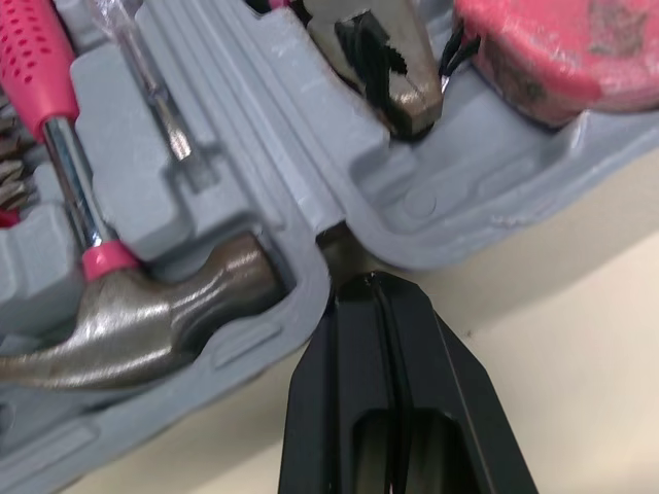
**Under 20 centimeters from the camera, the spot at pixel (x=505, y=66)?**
yes

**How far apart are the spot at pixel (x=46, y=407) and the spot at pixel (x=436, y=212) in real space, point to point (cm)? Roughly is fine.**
The distance is about 10 centimeters.

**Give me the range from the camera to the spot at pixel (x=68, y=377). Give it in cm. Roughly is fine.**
About 9 centimeters.

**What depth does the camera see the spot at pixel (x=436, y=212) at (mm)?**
98 millimeters, roughly.

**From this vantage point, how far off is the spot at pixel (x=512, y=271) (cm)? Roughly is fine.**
The spot at pixel (x=512, y=271) sits about 10 centimeters away.

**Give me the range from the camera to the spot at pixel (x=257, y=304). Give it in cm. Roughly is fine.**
Somewhere near 9 centimeters.

